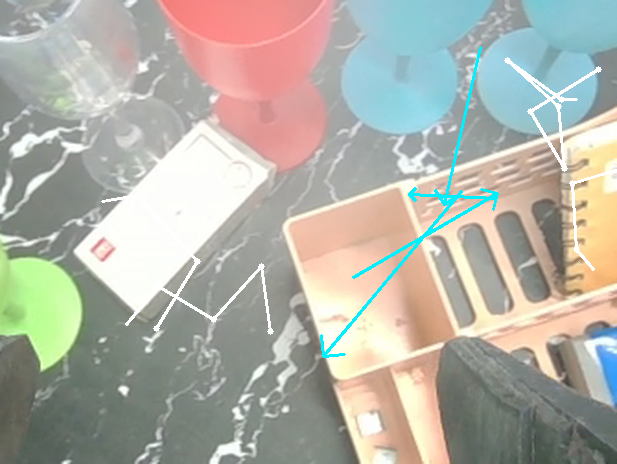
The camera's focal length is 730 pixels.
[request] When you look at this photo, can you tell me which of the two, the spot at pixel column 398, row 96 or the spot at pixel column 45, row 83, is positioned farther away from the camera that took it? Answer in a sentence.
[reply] When the spot at pixel column 398, row 96 and the spot at pixel column 45, row 83 are compared by camera distance, the farther is the spot at pixel column 398, row 96.
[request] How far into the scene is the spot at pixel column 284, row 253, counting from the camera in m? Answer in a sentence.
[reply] The distance from the camera to the spot at pixel column 284, row 253 is 0.451 m.
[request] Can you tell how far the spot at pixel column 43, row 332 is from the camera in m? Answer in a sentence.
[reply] From the viewpoint of this photo, the spot at pixel column 43, row 332 is 0.439 m away.
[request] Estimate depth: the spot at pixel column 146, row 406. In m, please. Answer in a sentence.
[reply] Looking through the camera, the spot at pixel column 146, row 406 is about 0.427 m away.
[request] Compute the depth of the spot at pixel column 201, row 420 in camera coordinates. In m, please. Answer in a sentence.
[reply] The spot at pixel column 201, row 420 sits 0.424 m from the camera.
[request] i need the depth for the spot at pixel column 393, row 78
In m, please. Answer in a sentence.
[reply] Looking through the camera, the spot at pixel column 393, row 78 is about 0.476 m away.
